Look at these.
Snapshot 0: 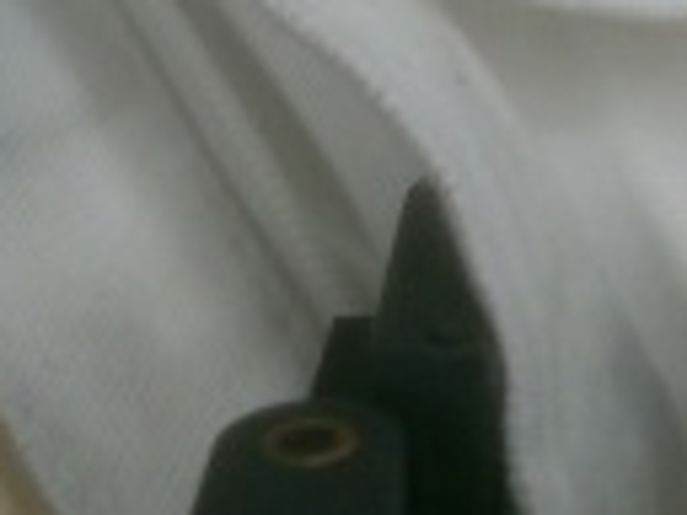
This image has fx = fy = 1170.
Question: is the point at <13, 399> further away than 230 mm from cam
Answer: No

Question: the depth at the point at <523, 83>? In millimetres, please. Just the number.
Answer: 106

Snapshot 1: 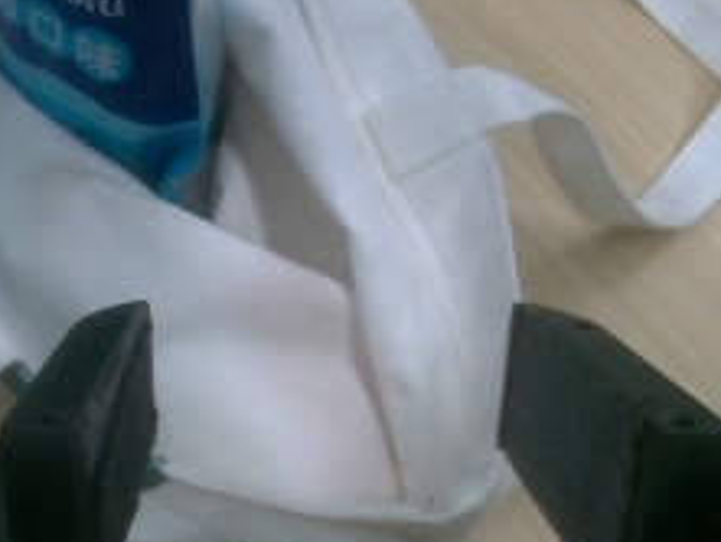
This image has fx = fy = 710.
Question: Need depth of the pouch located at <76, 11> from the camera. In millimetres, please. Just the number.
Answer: 152

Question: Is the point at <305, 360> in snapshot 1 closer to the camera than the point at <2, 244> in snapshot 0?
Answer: No

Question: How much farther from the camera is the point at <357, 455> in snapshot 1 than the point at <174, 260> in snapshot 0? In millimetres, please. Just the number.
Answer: 95

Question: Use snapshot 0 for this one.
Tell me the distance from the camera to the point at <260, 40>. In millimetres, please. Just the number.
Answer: 101

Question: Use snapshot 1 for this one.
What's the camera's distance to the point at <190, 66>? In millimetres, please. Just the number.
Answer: 167

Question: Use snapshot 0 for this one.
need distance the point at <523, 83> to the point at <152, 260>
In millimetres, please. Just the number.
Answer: 36

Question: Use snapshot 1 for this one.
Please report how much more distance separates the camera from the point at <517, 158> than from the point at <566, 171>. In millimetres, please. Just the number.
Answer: 50

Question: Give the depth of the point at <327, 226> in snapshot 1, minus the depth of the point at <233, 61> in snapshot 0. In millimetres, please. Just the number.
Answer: 97

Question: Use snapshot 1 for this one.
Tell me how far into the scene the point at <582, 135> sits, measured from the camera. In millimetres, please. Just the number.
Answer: 220

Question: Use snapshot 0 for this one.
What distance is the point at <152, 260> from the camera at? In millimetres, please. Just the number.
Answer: 101

